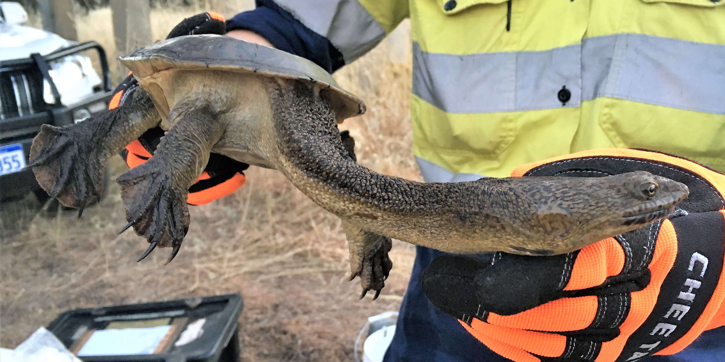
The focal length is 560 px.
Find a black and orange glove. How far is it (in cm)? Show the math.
Pixel: (147, 143)
Opposite edges: (172, 29), (198, 204)
Span in pixels = √((198 - 172)² + (204 - 29)²) = 177 px
Real span ≈ 15.0 cm
Depth = focal length · real span / span in pixels = 560 · 15.0 / 177 = 47.5 cm
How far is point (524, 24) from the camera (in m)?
0.442
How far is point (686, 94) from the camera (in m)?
0.397
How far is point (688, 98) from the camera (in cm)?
39.7
